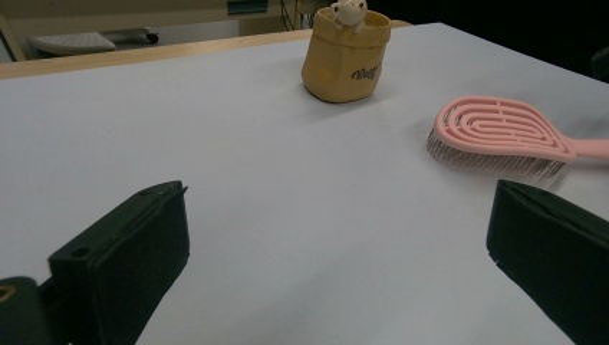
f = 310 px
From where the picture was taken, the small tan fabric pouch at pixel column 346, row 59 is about thirty centimetres away.
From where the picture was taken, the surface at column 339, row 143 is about twenty-seven centimetres away.
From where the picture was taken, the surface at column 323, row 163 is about twenty-five centimetres away.
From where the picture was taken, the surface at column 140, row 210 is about seven centimetres away.
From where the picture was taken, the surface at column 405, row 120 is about thirty-two centimetres away.
